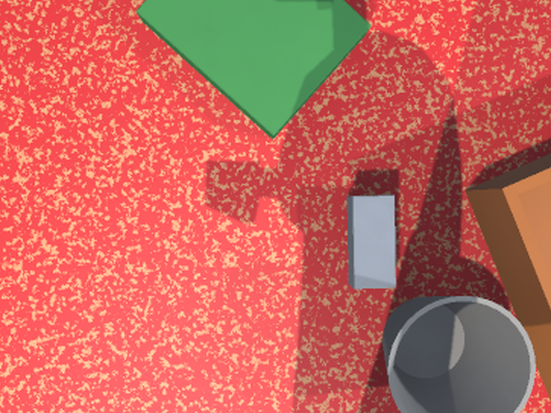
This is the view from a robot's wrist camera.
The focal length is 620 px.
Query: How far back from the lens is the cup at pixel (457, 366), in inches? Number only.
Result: 16.5
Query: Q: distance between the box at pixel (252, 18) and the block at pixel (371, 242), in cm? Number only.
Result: 16.0
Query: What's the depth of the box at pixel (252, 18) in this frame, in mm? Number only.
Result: 394
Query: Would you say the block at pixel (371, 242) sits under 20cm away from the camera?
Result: No.
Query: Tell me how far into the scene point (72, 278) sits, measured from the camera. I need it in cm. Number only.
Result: 41.9
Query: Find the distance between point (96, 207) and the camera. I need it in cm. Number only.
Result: 41.9
